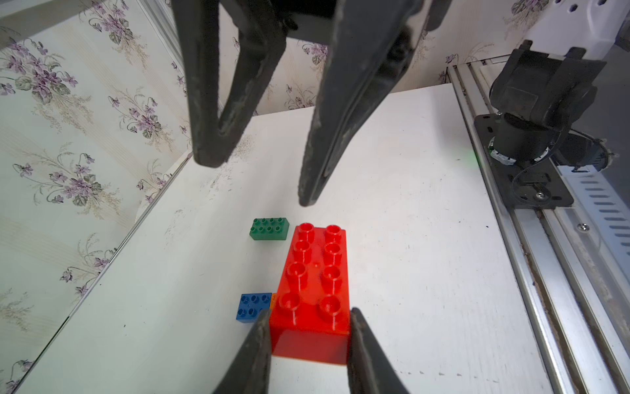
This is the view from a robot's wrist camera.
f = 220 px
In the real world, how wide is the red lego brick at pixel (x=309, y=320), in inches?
1.2 inches
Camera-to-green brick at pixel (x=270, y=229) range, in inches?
15.1 inches
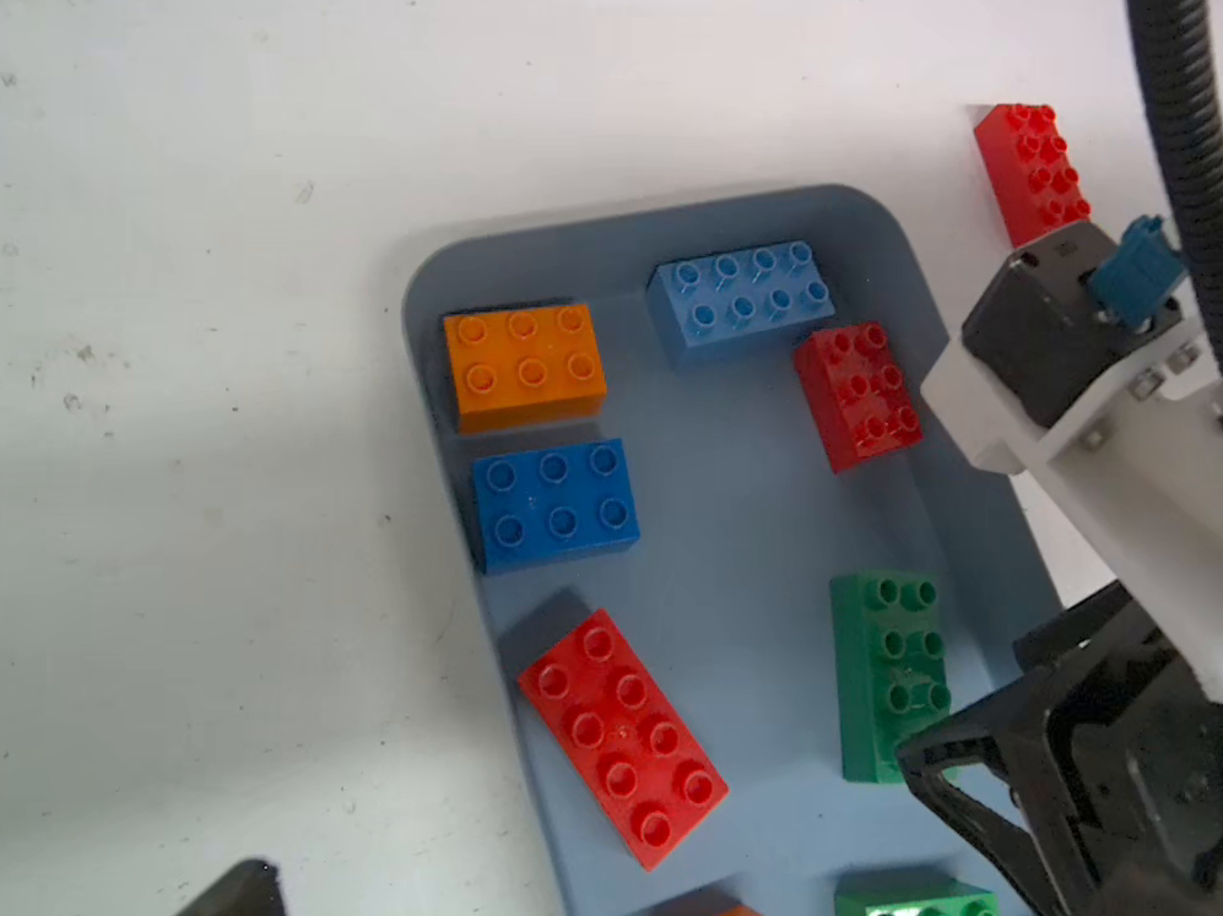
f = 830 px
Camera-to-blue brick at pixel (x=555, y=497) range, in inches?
10.1 inches
